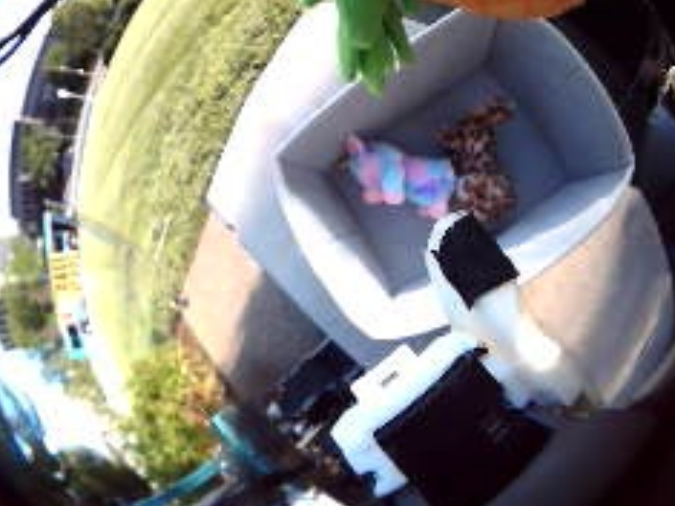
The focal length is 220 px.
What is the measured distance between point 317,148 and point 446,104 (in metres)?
0.213

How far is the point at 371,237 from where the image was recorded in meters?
0.349

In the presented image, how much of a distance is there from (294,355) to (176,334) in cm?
154.7

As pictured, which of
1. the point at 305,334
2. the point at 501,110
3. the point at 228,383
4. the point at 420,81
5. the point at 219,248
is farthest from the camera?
the point at 228,383

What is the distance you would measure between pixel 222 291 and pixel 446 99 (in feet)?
5.157

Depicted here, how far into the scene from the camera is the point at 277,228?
447 mm

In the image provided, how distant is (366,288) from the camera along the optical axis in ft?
0.892

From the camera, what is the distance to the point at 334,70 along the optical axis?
0.329 metres

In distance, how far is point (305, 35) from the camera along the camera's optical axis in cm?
33.1

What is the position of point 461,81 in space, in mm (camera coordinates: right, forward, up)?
(200, 249, 249)

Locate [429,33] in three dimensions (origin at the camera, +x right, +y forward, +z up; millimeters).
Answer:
(98, 138, 205)

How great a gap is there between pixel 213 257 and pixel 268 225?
116.9 centimetres

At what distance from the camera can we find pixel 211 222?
4.443 feet

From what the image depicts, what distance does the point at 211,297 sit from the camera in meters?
1.474

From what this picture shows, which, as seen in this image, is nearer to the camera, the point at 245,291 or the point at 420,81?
the point at 420,81

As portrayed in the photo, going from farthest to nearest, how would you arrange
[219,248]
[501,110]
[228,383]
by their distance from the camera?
[228,383], [219,248], [501,110]

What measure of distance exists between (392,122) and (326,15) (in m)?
0.337

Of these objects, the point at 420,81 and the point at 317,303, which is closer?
the point at 420,81

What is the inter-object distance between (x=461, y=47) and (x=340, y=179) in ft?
0.850

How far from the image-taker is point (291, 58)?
0.354 metres

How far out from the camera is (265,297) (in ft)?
4.066

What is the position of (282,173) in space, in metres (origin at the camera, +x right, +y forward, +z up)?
(-0.061, 0.233, 0.089)

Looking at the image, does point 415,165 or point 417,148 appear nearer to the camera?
point 415,165
